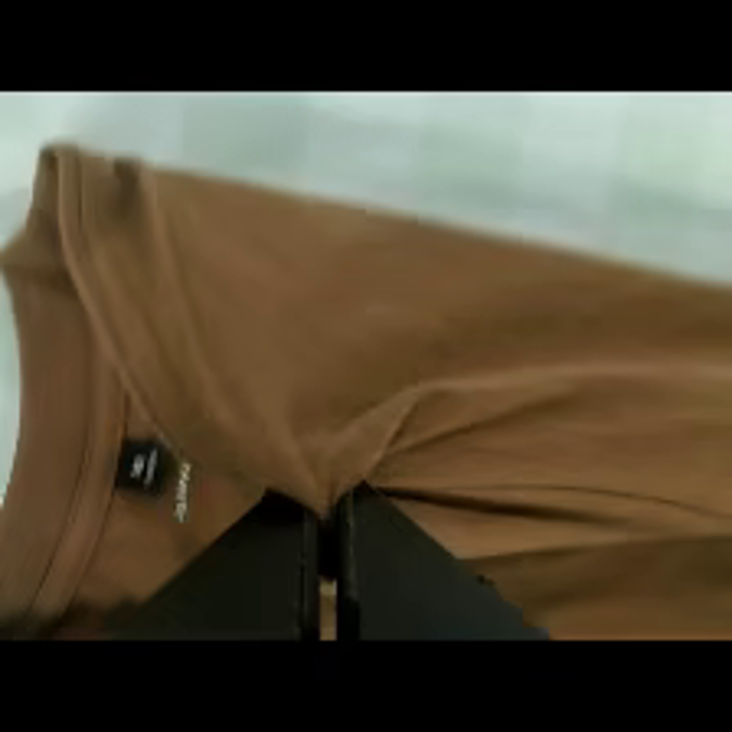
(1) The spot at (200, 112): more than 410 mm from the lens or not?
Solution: No.
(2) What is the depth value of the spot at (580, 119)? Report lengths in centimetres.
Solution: 28.0 cm.
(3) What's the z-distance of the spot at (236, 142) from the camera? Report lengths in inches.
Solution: 9.7 in.
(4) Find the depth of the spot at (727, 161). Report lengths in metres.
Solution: 0.302 m.
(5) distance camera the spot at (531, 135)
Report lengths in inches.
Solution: 10.8 in.
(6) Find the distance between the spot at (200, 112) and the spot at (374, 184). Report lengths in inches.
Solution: 2.4 in.
